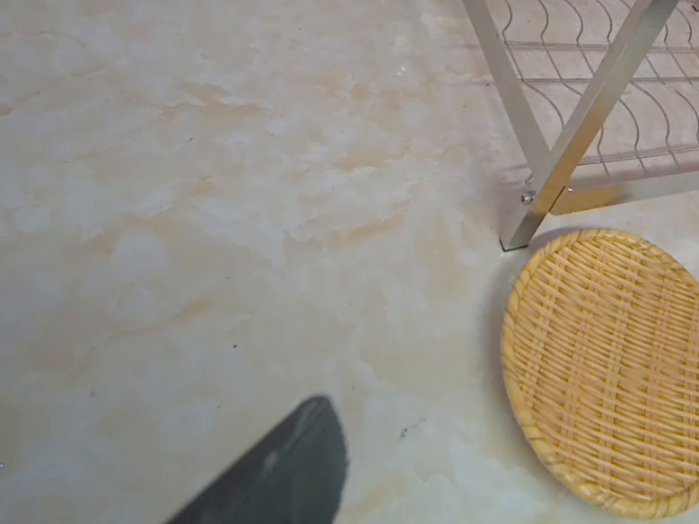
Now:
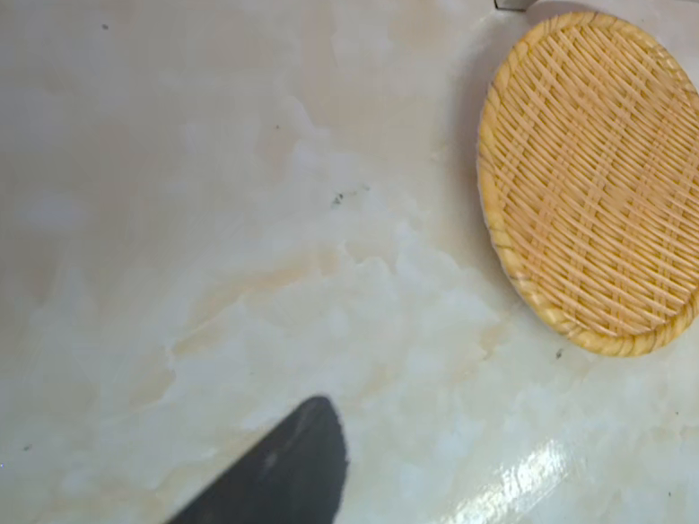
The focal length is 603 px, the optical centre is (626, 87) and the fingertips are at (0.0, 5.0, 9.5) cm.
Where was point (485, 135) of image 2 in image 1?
[506, 351]
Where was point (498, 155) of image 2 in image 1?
[520, 365]
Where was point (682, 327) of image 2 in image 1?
out of view
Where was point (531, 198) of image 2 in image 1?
[555, 394]
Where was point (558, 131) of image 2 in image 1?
[569, 333]
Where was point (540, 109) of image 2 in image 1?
[550, 319]
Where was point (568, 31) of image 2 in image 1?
[561, 251]
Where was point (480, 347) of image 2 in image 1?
out of view
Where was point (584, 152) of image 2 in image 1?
[595, 345]
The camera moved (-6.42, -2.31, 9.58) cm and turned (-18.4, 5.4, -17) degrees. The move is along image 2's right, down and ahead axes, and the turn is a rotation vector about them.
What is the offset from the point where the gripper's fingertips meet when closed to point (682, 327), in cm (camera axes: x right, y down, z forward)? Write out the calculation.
Match in image 1: out of view, so can't triangulate
Estimated depth ≈ 33.1 cm
Right of the camera ≈ 3.1 cm
Down from the camera ≈ 12.3 cm
Offset = (right, down, depth) - fingertips = (3.1, 12.3, 33.1) - (0.0, 5.0, 9.5) = (3.1, 7.3, 23.6) cm
If I closed now, would that point be between the fingertips? no
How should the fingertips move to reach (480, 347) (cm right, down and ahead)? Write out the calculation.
Match in image 1: out of view, so can't triangulate
Estimated depth ≈ 27.7 cm
Right of the camera ≈ -6.7 cm
Down from the camera ≈ 11.2 cm
Offset = (right, down, depth) - fingertips = (-6.7, 11.2, 27.7) - (0.0, 5.0, 9.5) = (-6.7, 6.2, 18.2) cm
If I closed now, would that point be between the fingertips? no
